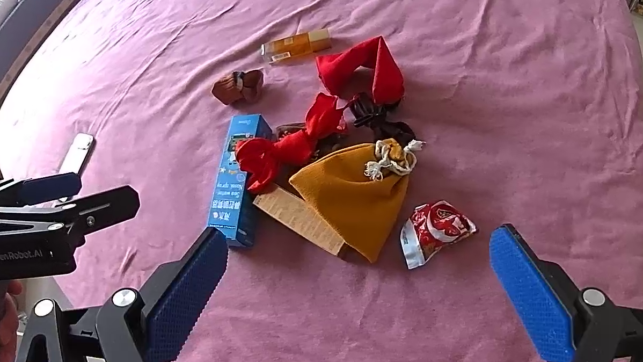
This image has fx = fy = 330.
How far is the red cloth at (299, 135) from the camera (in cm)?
41.5
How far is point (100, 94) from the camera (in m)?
0.597
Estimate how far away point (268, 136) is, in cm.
46.0
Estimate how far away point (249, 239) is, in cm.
38.6
